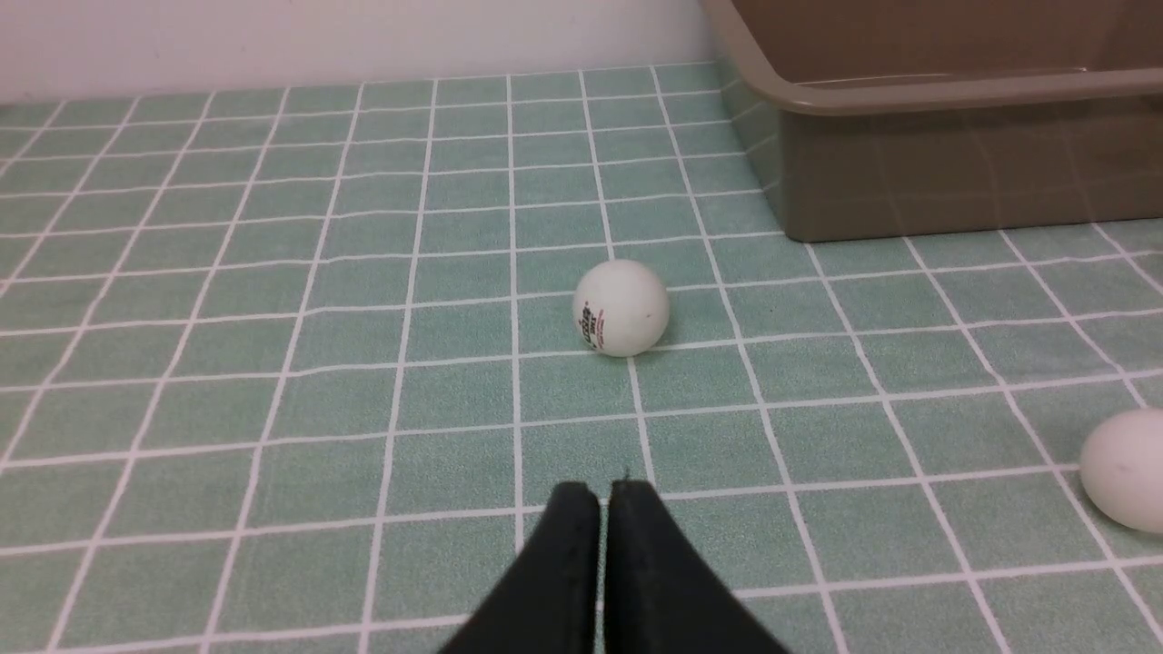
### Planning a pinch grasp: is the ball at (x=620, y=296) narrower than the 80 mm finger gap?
Yes.

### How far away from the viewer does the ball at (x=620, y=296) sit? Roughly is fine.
315 mm.

